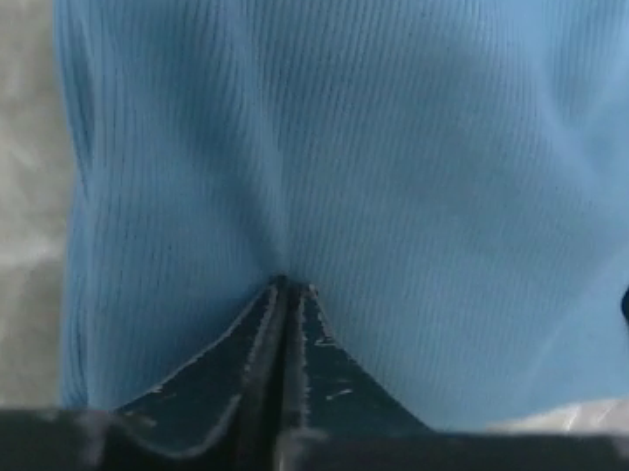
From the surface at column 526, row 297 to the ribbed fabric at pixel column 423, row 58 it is 72 millimeters.
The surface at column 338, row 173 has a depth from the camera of 145 millimeters.
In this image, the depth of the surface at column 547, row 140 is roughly 165 millimeters.
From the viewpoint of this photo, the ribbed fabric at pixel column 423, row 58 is 144 millimeters away.
